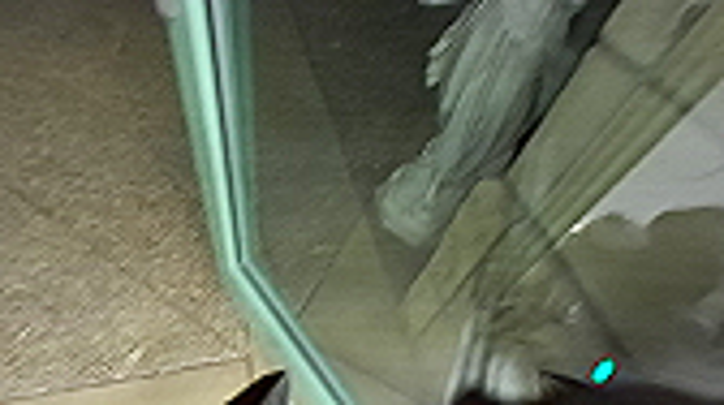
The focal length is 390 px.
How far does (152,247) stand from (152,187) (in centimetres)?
20.1

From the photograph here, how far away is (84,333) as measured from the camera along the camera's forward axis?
1.06 m

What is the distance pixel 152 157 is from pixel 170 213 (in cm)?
21.0

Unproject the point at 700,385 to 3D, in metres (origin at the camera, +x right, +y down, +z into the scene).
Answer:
(0.182, 0.098, 0.209)

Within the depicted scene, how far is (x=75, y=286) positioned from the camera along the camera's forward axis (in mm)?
1097

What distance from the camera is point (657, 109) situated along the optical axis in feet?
0.64

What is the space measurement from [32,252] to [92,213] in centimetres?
17.9

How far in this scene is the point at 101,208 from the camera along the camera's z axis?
1.20 metres

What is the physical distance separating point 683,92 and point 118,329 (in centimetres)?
129.5

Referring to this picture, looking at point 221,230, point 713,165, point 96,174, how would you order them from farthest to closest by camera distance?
point 96,174, point 221,230, point 713,165

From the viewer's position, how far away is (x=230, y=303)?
1.20m

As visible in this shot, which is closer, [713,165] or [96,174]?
[713,165]

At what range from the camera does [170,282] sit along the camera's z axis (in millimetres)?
1174

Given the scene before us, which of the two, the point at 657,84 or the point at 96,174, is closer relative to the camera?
the point at 657,84

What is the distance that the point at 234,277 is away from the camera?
105.0 centimetres

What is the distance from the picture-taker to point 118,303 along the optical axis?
3.658 ft

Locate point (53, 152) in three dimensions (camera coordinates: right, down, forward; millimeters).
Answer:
(-959, -157, 1213)

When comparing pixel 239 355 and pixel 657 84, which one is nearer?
pixel 657 84

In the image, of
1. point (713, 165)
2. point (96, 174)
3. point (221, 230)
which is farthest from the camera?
point (96, 174)

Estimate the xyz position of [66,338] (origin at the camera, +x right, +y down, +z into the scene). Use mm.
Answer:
(-789, 363, 1042)

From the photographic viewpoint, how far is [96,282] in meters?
1.12

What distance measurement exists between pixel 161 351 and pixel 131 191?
50.3 centimetres

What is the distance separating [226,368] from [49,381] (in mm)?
427
